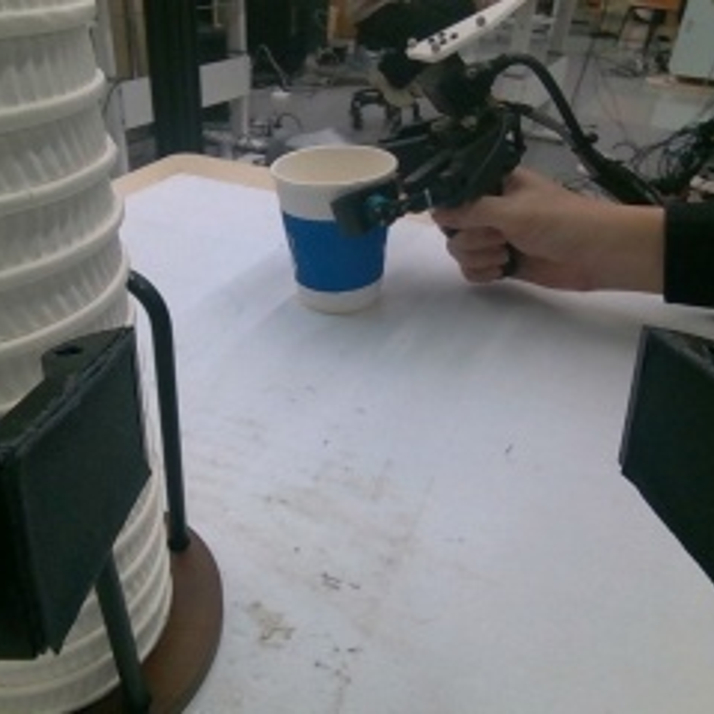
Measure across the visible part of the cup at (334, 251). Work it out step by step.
Real size: about 11.0 cm
Edges: (334, 147), (334, 310)
Apparent size = 310 - 147 = 163 px
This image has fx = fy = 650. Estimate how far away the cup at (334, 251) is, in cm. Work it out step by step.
Depth = focal length * real size / apparent size = 650 * 11.0 / 163 = 43.9 cm
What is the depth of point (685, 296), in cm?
40.4
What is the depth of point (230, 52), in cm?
280.2
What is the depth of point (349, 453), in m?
0.323
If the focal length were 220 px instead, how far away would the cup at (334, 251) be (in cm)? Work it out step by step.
Depth = focal length * real size / apparent size = 220 * 11.0 / 163 = 14.8 cm
